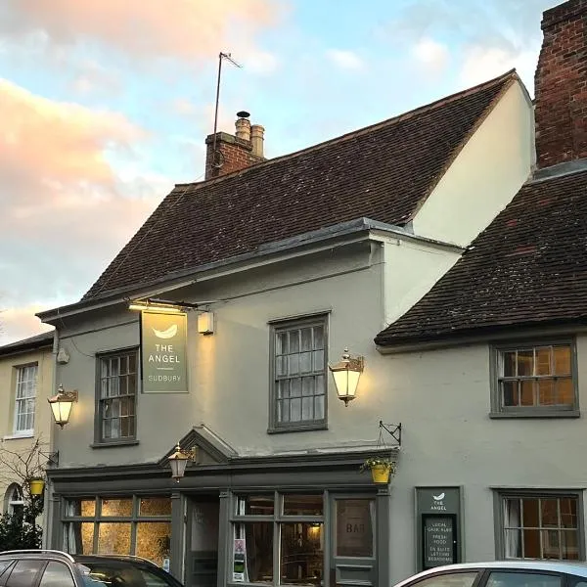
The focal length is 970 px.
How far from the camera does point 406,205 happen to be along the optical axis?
15.0 m

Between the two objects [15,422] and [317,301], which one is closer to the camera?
[317,301]

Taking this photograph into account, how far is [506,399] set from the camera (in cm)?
1277

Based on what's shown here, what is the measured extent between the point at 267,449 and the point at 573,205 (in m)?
6.00

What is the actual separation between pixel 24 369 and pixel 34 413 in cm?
132

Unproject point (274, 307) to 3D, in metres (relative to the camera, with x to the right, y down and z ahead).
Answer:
(-0.31, 0.23, 15.55)

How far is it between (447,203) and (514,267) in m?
1.90

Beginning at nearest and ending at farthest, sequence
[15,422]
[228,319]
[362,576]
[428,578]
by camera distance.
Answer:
[428,578] < [362,576] < [228,319] < [15,422]

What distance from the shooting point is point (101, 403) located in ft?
60.8

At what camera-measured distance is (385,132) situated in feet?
59.7

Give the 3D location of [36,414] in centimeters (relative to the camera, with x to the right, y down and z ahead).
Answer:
(-546, 257, 2064)

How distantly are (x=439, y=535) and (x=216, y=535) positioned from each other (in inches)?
203

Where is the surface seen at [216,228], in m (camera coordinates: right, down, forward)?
(-1.48, -1.25, 18.66)

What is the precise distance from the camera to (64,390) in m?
19.1

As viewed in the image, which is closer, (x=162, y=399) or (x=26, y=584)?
(x=26, y=584)

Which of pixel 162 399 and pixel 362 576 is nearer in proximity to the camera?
pixel 362 576

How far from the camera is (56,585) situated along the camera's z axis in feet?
34.8

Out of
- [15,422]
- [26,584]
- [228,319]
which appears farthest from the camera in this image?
[15,422]

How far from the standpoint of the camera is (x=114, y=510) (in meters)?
17.9

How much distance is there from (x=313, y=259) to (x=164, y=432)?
4.41m

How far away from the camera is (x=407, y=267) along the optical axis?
1441cm

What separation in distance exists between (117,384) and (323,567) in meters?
6.05

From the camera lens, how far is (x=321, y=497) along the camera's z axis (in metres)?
14.5
